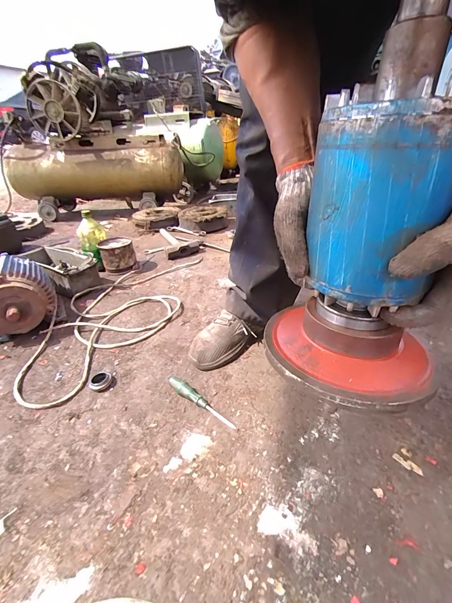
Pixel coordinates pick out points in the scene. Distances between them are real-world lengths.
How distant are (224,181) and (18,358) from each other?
6.225 ft

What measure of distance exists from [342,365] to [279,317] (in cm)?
12.2

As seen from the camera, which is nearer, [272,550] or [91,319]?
[272,550]

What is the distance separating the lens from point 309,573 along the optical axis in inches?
12.34

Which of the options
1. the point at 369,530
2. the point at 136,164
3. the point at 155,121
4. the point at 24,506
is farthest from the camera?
the point at 155,121

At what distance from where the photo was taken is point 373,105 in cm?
21.3

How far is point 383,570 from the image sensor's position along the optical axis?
0.312 m

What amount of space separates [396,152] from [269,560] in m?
0.427

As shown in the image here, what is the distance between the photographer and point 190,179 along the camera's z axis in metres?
1.707

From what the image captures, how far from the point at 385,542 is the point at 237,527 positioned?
6.78 inches

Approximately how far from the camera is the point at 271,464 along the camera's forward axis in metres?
0.416

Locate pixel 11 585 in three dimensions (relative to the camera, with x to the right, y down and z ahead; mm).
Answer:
(-244, 322, 324)

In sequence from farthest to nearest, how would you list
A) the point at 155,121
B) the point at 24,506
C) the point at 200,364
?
1. the point at 155,121
2. the point at 200,364
3. the point at 24,506

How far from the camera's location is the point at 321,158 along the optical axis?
26.3 centimetres

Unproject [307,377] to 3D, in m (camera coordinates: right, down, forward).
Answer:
(0.089, 0.082, 0.311)

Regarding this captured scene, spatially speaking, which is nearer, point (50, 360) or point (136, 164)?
point (50, 360)

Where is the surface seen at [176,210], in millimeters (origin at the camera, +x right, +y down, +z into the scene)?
(-256, -469, 1467)

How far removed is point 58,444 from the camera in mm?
470

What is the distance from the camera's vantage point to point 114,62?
1.698 meters

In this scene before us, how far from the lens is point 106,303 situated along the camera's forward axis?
865 mm

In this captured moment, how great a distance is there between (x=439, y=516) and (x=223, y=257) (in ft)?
2.975

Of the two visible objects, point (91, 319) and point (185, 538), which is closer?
point (185, 538)

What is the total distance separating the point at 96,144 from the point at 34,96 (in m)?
0.303
